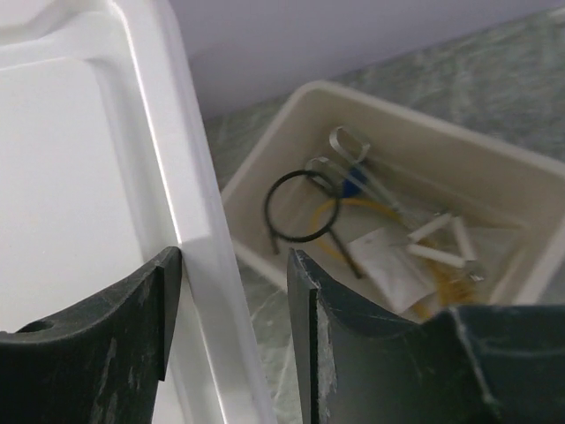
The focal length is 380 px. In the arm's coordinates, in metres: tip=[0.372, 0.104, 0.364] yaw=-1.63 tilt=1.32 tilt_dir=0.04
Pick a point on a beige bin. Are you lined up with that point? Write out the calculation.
Beige bin: pixel (516, 190)
Going straight down, the gripper lands at: (234, 258)
Error right in the image ≈ 0.172 m
Error up in the image ≈ 0.119 m
Image right, in the arm's axes = (cos(yaw), sin(yaw)) = (cos(-1.63), sin(-1.63)) = (-0.059, -0.998)
Image up, in the arm's axes = (-sin(yaw), cos(yaw)) = (0.998, -0.059)
Move = error right × image right + error up × image up = 0.172 × (-0.059, -0.998) + 0.119 × (0.998, -0.059) = (0.109, -0.179) m
Goal = tip + move = (0.372, 0.104) + (0.109, -0.179) = (0.481, -0.075) m
Distance to move = √(0.109² + (-0.179)²) = 0.210 m
Lined up (within 0.02 m)? 0.210 ≥ 0.02, so no
